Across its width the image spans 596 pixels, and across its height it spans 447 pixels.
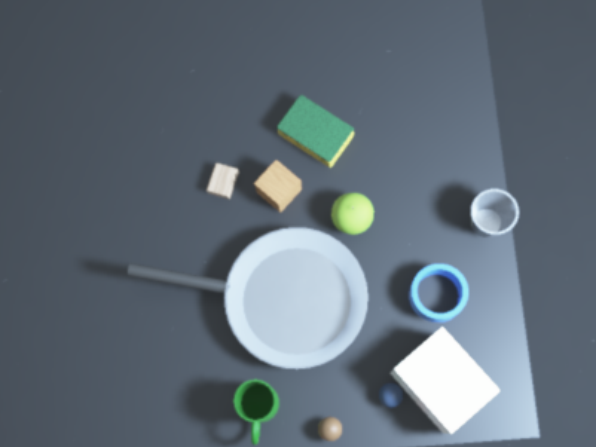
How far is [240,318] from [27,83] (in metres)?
0.60

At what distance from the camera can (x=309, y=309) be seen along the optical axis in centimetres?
151.5

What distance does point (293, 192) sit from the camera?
5.039 ft

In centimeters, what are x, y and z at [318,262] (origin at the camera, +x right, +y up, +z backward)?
(3.6, -6.7, -153.5)

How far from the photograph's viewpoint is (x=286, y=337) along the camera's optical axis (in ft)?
4.94

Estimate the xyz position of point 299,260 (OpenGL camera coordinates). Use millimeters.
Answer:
(3, -65, -1536)

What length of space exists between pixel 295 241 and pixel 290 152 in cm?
16.9

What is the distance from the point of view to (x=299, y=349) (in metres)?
1.50

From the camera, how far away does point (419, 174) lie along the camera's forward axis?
1.57m

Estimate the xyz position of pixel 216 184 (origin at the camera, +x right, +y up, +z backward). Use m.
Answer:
(-0.144, 0.068, -1.556)

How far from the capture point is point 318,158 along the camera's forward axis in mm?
1567

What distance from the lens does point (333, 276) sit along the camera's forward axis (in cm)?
152.8

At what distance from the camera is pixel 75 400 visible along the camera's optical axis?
1.49m

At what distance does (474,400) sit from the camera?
4.546ft
